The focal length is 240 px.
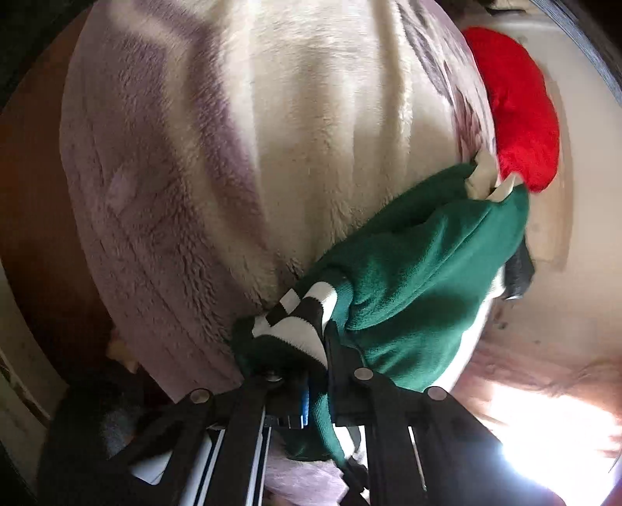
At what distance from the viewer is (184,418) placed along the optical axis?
53 millimetres

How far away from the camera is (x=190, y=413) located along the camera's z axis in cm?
5.5
